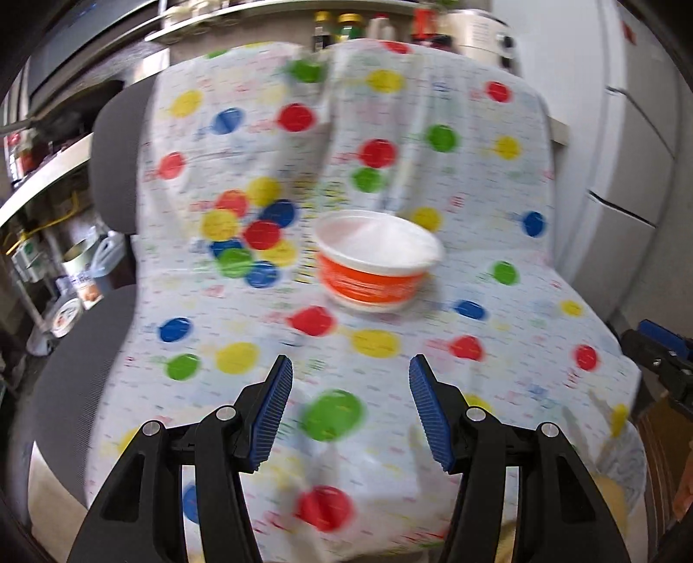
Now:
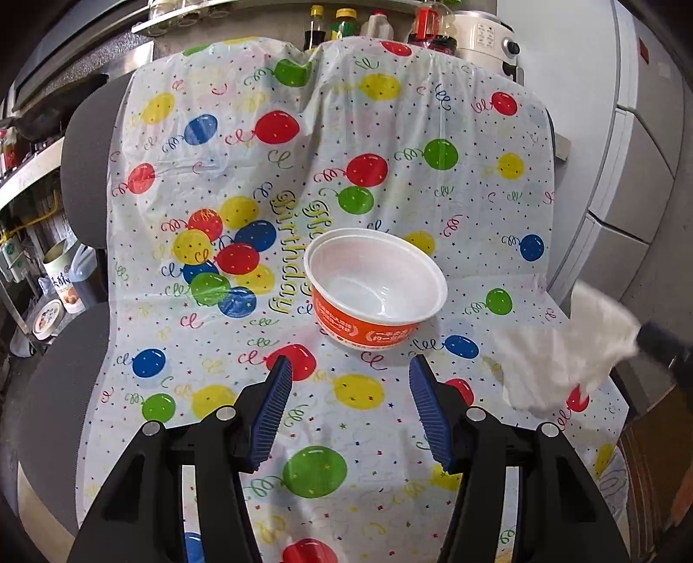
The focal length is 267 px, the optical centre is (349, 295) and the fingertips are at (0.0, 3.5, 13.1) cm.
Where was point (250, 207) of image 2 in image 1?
[273, 187]
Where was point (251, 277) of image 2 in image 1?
[274, 252]
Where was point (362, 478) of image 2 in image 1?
[378, 421]
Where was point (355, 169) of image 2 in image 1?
[367, 153]
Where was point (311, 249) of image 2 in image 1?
[324, 227]
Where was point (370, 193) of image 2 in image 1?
[381, 174]
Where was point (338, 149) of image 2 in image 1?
[350, 135]
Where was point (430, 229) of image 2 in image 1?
[436, 205]
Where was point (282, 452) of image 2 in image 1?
[301, 398]
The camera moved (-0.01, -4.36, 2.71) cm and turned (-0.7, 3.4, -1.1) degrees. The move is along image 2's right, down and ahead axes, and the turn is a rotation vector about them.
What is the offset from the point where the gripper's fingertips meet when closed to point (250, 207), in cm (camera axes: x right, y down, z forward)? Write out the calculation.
Match in image 1: (273, 187)
Lens distortion: too large to triangulate
Depth by eye: about 27.4 cm
Right of the camera: about -11.2 cm
Down from the camera: about -9.9 cm
From the fingertips = (right, down, depth) - fingertips = (-11.2, -9.9, 27.4) - (0.0, 3.5, 13.1) = (-11.2, -13.4, 14.3) cm
Between the fingers? no
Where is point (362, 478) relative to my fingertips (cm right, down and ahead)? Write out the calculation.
Match in image 1: (378, 421)
Lens distortion: too large to triangulate
Depth by eye: about 17.3 cm
Right of the camera: about 1.0 cm
Down from the camera: about 14.3 cm
From the fingertips = (right, down, depth) - fingertips = (1.0, 14.3, 17.3) - (0.0, 3.5, 13.1) = (1.0, 10.8, 4.2) cm
Between the fingers? no
